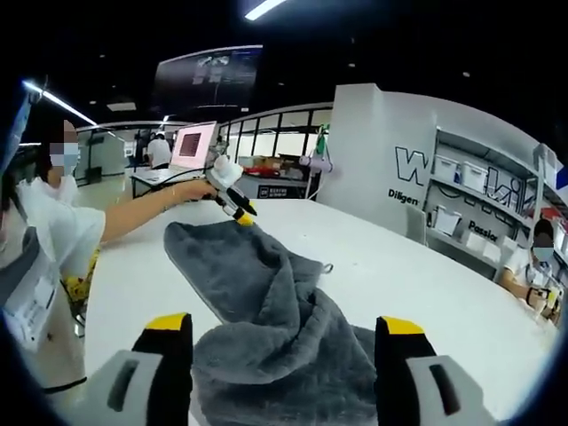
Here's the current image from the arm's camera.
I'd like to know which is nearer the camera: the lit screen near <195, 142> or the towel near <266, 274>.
the towel
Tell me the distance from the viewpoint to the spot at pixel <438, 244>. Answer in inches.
Roughly 68.9 in.
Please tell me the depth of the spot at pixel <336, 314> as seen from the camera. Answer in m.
It's roughly 0.246 m from the lens.
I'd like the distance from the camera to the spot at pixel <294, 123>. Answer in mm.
Roughly 3775 mm from the viewpoint.
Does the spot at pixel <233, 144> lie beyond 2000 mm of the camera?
Yes.
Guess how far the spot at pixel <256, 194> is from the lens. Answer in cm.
Around 240.8 cm.
